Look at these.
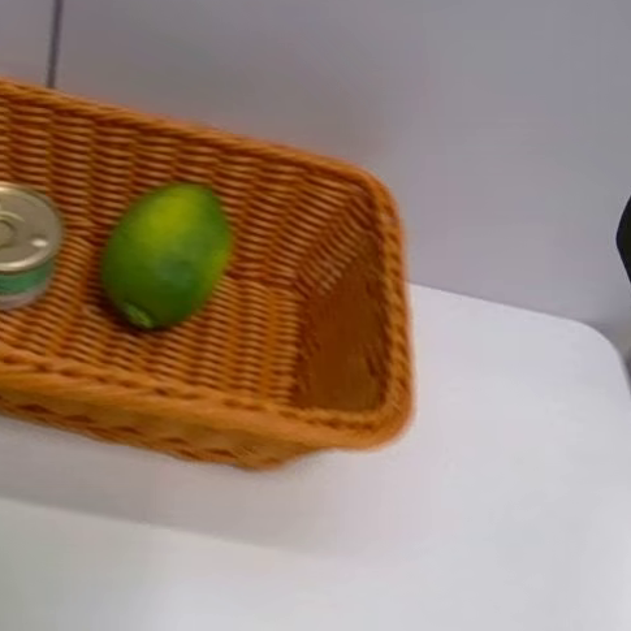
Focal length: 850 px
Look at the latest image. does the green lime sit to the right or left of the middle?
left

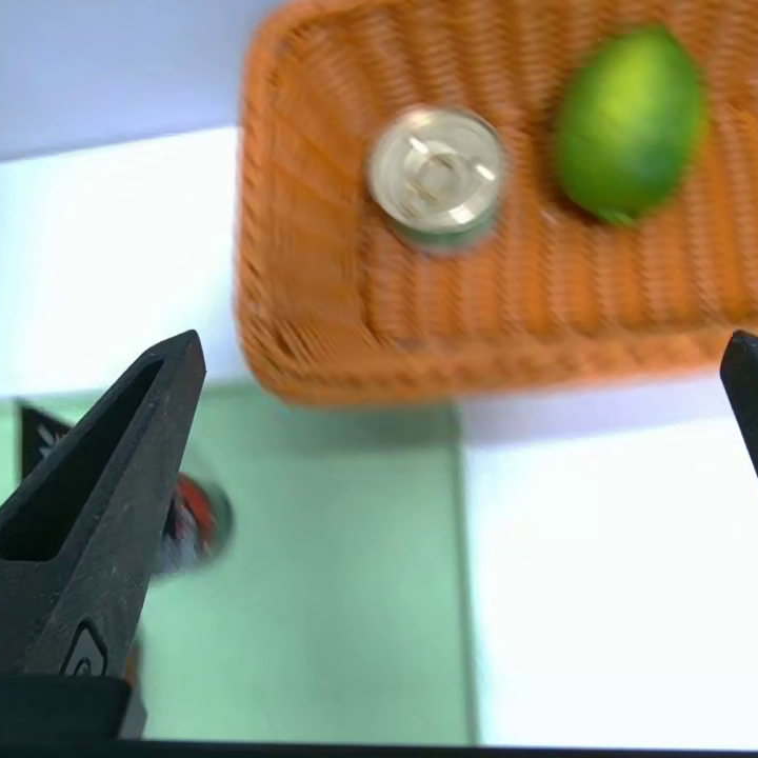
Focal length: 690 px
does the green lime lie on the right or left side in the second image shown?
right

